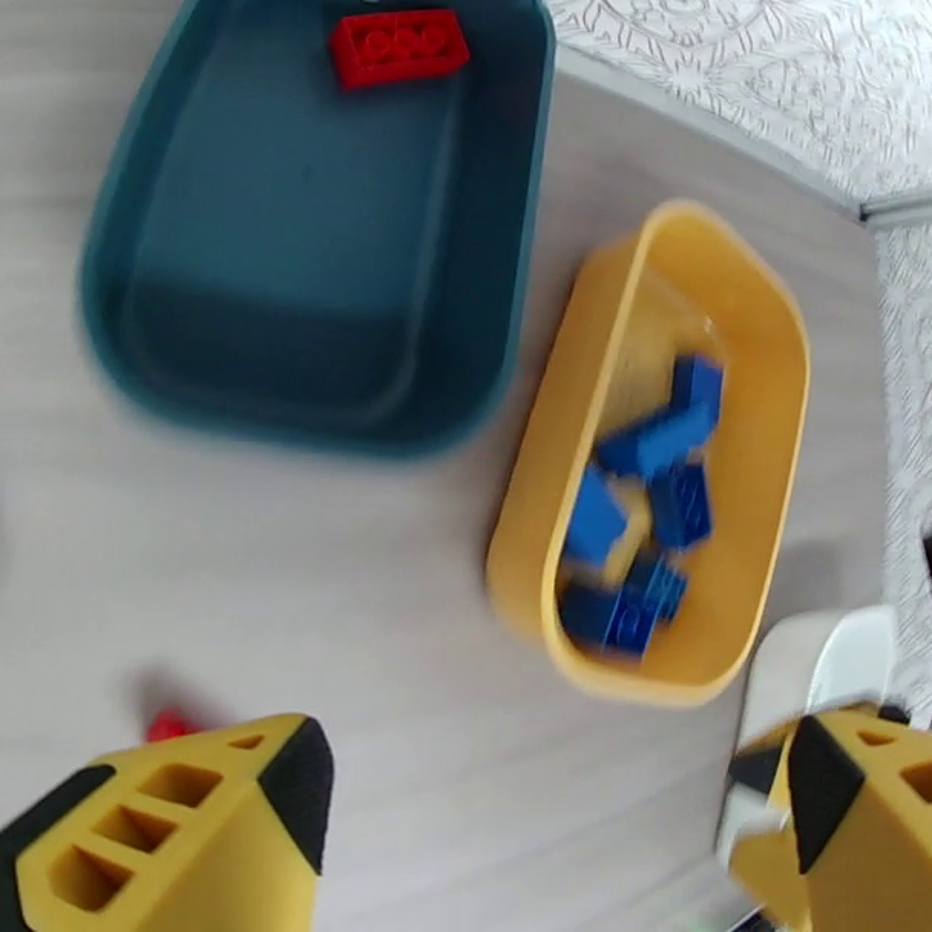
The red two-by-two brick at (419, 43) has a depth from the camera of 264 mm.
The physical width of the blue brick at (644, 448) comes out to 29 mm.
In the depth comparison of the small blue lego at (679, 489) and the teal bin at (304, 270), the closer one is the teal bin.
